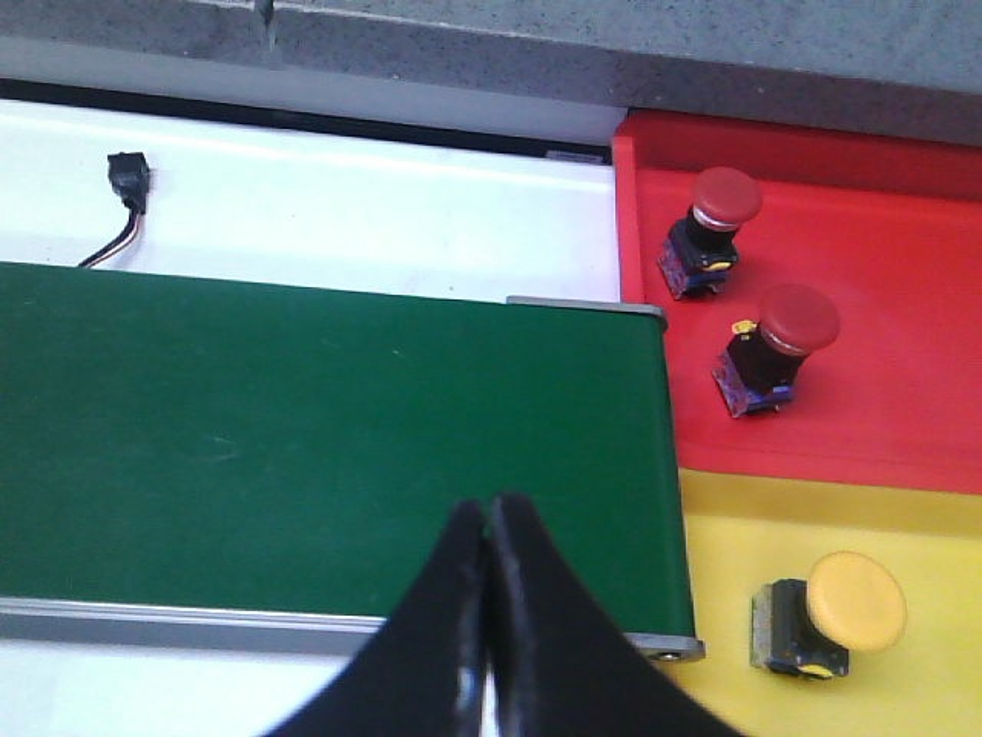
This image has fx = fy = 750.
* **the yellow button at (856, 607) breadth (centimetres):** 3.7
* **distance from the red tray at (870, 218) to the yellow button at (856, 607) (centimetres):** 30.5
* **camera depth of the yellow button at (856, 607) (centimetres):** 28.8
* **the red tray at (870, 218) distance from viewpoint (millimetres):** 503
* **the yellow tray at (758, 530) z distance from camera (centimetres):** 38.0
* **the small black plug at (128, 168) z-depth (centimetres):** 45.5
